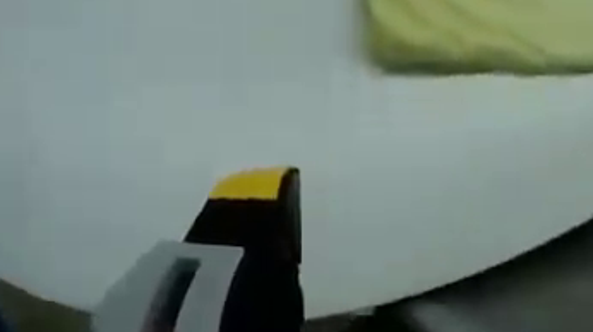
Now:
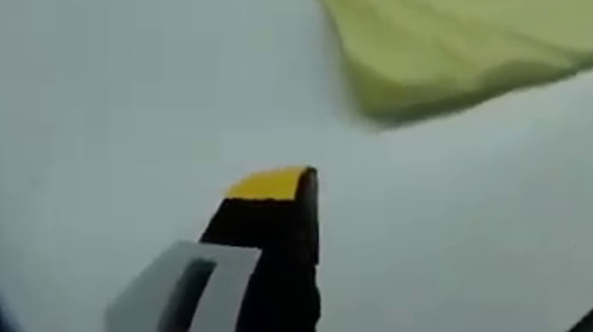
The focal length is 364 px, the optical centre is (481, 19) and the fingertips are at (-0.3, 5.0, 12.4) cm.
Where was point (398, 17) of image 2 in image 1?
[420, 0]
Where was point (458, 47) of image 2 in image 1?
[465, 34]
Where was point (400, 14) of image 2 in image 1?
out of view
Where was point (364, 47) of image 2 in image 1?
[387, 14]
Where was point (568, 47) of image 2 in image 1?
[556, 54]
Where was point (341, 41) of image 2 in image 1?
[370, 6]
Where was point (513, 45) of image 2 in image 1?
[511, 43]
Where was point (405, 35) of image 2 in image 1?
[423, 14]
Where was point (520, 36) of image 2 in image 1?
[518, 37]
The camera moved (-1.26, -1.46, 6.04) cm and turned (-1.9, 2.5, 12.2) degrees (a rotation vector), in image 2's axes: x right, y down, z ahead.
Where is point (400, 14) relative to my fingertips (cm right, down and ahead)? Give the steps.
Same point in image 1: out of view, so can't triangulate
Estimated depth: about 27.7 cm
Right of the camera = (x - centre x) * depth / focal length = (400 - 481) * 27.7 / 364 = -6.2 cm
Down from the camera = (y - centre y) * depth / focal length = (14 - 19) * 27.7 / 364 = -0.4 cm
Offset = (right, down, depth) - fingertips = (-6.2, -0.4, 27.7) - (-0.3, 5.0, 12.4) = (-5.9, -5.4, 15.3) cm
Would the fingertips close on that exact spot? no
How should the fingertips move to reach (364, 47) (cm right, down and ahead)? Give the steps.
Same point in image 1: (387, 14)
Lens distortion: small
Without the rotation = (387, 14) rotated by (1.9, -2.5, -12.2) degrees = (370, 24)
Shift in y = 24 - 47 = -23 px
Pixels from centre = 24 - 19 = 5 px
Depth = (focal length * move down - pixels from centre * move ahead) / shift = (364 * (-1.46) - 5 * 6.04) / (-23) = (-531.44 - 30.2) / (-23) = -561.64 / (-23) = 24.4 cm
Right of the camera: about -8.1 cm
Down from the camera: about 1.9 cm
Offset = (right, down, depth) - fingertips = (-8.1, 1.9, 24.4) - (-0.3, 5.0, 12.4) = (-7.8, -3.1, 12.0) cm
Would the fingertips close on that exact spot? no
